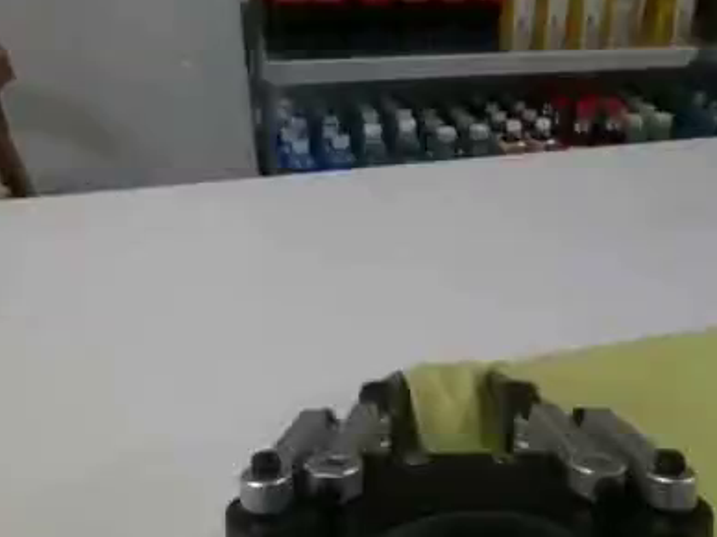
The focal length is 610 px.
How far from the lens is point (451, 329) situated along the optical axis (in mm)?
266

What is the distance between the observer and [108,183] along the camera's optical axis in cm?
171.4

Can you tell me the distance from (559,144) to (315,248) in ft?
3.412

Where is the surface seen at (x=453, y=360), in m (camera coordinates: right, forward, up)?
(0.039, 0.247, -0.037)

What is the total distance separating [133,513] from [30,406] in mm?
73

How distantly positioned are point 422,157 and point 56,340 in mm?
1004

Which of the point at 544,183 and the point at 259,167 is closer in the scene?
the point at 544,183

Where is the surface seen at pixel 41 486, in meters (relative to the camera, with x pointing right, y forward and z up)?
(-0.099, 0.203, -0.069)

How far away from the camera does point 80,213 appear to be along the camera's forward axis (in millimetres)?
385

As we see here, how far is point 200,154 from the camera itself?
1710 mm

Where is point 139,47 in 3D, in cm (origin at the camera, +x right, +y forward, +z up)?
(-54.3, 155.6, 55.6)

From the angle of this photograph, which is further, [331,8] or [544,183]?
[331,8]

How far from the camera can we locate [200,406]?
9.11 inches

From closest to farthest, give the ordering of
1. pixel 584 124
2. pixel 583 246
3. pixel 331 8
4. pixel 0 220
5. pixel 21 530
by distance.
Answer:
pixel 21 530 < pixel 583 246 < pixel 0 220 < pixel 331 8 < pixel 584 124

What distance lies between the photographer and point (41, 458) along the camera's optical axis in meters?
0.213

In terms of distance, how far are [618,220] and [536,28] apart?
92.2 cm

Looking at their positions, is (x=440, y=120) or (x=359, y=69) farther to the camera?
(x=440, y=120)

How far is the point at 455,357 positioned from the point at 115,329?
5.86 inches

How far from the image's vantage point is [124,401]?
237 millimetres

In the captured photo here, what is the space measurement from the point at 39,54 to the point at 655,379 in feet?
5.519

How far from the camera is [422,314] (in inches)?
10.91

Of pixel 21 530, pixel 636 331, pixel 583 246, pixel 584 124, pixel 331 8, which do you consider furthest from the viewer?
pixel 584 124

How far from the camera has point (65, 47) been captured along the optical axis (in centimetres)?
153.5
